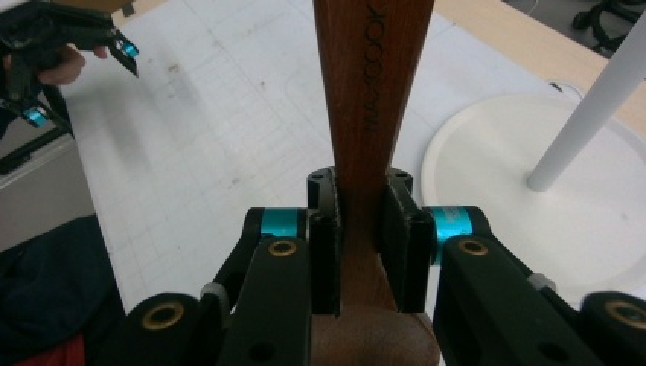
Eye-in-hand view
<question>Camera-wise, the spot at pixel (136, 231) or the spot at pixel (599, 46), which is closer?</question>
<answer>the spot at pixel (136, 231)</answer>
<question>What distance is the spot at pixel (31, 249) from the camera at? Roughly is fine.</question>
<answer>485 mm</answer>
<question>Estimate the distance between the camera and the spot at pixel (268, 170). Roughly is fine.</question>
<answer>379 mm</answer>
<question>Hey, which is nearer the camera, the spot at pixel (372, 105) or the spot at pixel (303, 67)?</question>
<answer>the spot at pixel (372, 105)</answer>
<question>Quick sanity check: the spot at pixel (121, 112) more than 1200 mm out from the camera? Reply YES or NO.</question>
<answer>NO</answer>
<question>Kindly provide the distance between the spot at pixel (599, 46) and the spot at pixel (31, 249). Roughly is fine.</question>
<answer>1485 mm</answer>
<question>distance the spot at pixel (303, 67) and the spot at pixel (121, 112)
Roughly is fine.</question>
<answer>271 mm</answer>
